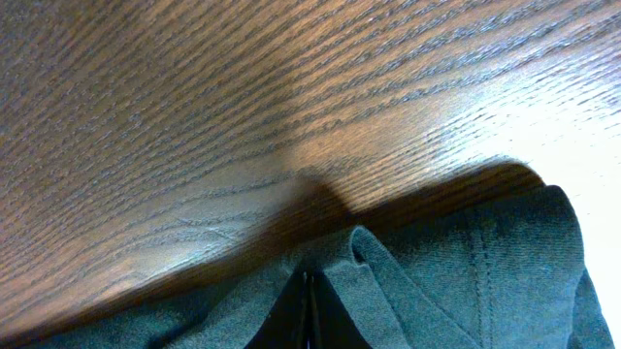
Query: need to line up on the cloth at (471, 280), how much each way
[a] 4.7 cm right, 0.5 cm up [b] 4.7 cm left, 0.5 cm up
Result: a
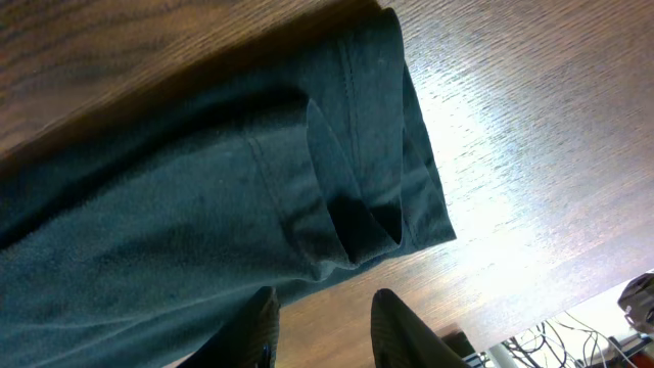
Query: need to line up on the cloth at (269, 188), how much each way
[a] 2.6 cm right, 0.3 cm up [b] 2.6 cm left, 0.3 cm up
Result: b
